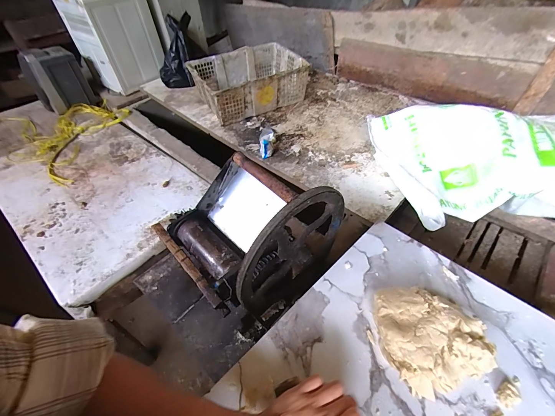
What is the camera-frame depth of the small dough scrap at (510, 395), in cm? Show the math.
Opposite edges: (502, 380), (512, 408)
Real span across the line of sight ~ 3.5 cm
Apparent span = sqrt((512 - 502)**2 + (408 - 380)**2) = 30 px
Focal length ~ 270 px
Depth = focal length * real span / apparent span = 270 * 3.5 / 30 = 31.5 cm
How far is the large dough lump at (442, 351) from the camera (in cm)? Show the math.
Opposite edges: (378, 290), (435, 400)
Real span across the line of sight ~ 16.2 cm
Apparent span = sqrt((435 - 378)**2 + (400 - 290)**2) = 124 px
Depth = focal length * real span / apparent span = 270 * 16.2 / 124 = 35.3 cm
